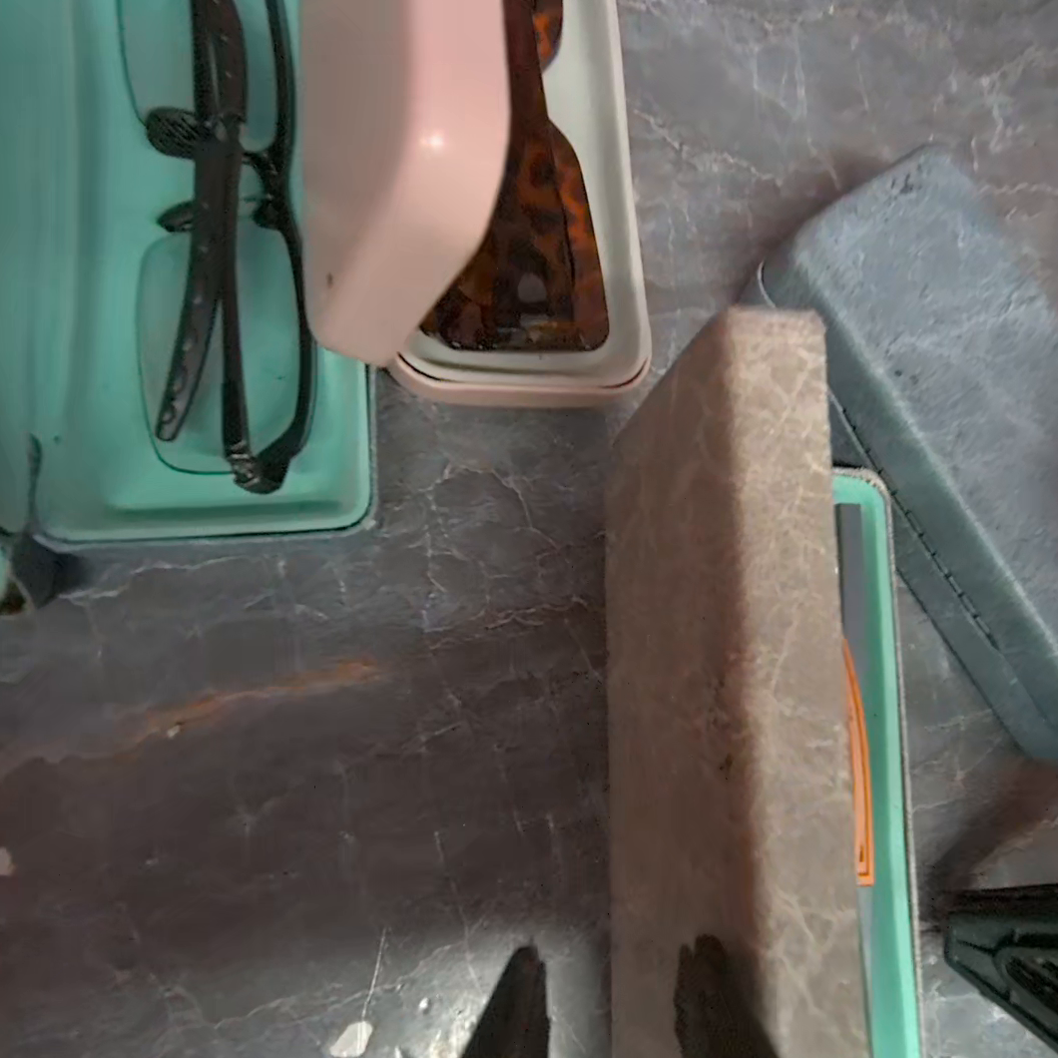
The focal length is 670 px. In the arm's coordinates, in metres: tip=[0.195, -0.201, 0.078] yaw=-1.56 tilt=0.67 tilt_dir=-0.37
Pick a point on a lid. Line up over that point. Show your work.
Lid: pixel (401, 64)
Spot straight below the gripper: (534, 861)
Gap right in the image ~ -0.034 m
Gap up in the image ~ 0.120 m
Image right, in the arm's axes = (cos(yaw), sin(yaw)) = (cos(-1.56), sin(-1.56)) = (0.011, -1.000)
Image up, in the arm's axes = (-sin(yaw), cos(yaw)) = (1.000, 0.011)
Move = gap right * image right + gap up * image up = -0.034 * (0.011, -1.000) + 0.120 * (1.000, 0.011) = (0.120, 0.035) m
New position = tip + move = (0.195, -0.201) + (0.120, 0.035) = (0.315, -0.166) m
Length of the move = sqrt(0.120**2 + 0.035**2) = 0.125 m
Lined up before moving (within 0.02 m)? 0.125 >= 0.02, so no
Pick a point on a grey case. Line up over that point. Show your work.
Grey case: pixel (1054, 567)
Spot straight below the gripper: (534, 861)
Gap right in the image ~ 0.133 m
Gap up in the image ~ 0.069 m
Image right, in the arm's axes = (cos(yaw), sin(yaw)) = (cos(-1.56), sin(-1.56)) = (0.011, -1.000)
Image up, in the arm's axes = (-sin(yaw), cos(yaw)) = (1.000, 0.011)
Move = gap right * image right + gap up * image up = 0.133 * (0.011, -1.000) + 0.069 * (1.000, 0.011) = (0.070, -0.132) m
New position = tip + move = (0.195, -0.201) + (0.070, -0.132) = (0.265, -0.333) m
Length of the move = sqrt(0.070**2 + (-0.132)**2) = 0.149 m
Lined up before moving (within 0.02 m)? 0.149 >= 0.02, so no
